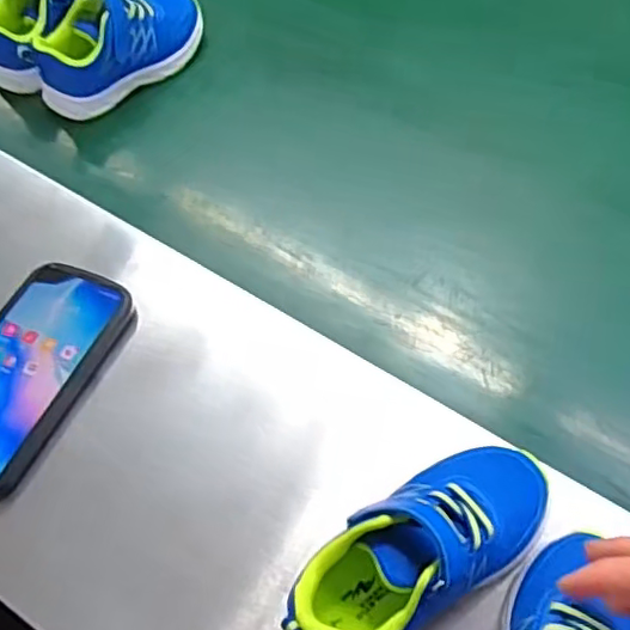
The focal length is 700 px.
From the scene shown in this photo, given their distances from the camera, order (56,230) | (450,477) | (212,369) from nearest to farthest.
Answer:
(450,477)
(212,369)
(56,230)

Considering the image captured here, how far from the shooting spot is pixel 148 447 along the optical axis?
0.447m

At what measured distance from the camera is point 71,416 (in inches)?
18.34

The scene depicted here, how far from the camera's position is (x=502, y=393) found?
0.480 meters

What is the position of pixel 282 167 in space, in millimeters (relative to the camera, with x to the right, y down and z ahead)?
(-27, -127, 617)

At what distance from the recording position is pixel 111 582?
41.3 centimetres

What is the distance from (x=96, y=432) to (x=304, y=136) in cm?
32.4

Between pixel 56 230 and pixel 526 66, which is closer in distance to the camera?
pixel 56 230

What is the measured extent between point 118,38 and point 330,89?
18.6 centimetres

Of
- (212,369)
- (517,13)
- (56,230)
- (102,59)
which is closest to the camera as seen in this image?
(212,369)

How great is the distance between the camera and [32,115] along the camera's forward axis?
66.6 centimetres

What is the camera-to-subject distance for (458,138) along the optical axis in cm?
62.8

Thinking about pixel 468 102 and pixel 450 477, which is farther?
pixel 468 102

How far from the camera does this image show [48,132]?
2.227ft

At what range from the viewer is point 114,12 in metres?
0.614

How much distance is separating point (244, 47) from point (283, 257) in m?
0.269

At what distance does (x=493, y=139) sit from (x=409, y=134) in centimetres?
7.6

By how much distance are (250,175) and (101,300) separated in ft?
0.599

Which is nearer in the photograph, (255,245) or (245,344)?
(245,344)

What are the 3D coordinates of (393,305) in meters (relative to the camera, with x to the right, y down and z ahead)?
(0.059, -0.007, 0.520)

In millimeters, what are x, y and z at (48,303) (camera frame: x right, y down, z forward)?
(-181, -8, 500)

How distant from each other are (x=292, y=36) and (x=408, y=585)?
0.553 m

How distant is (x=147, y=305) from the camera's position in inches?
19.84
